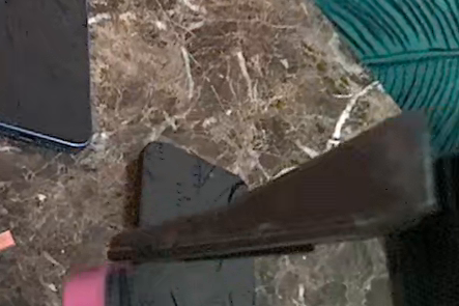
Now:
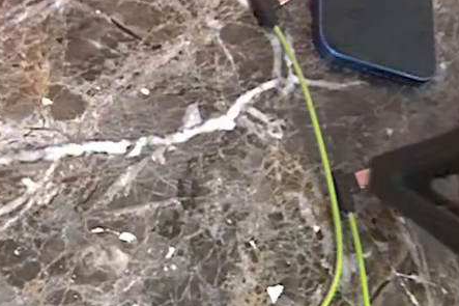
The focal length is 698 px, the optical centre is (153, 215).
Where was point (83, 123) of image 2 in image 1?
out of view
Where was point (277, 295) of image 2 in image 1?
out of view
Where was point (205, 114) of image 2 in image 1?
out of view
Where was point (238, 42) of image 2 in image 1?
out of view
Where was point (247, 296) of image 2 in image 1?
out of view
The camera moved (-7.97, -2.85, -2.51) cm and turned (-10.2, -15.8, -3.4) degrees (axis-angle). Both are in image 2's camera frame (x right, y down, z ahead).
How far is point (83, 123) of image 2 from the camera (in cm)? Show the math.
Match in image 1: out of view, so can't triangulate
Depth ≈ 30.2 cm
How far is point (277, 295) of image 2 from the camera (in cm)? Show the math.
Match in image 1: out of view, so can't triangulate
Depth ≈ 30.6 cm
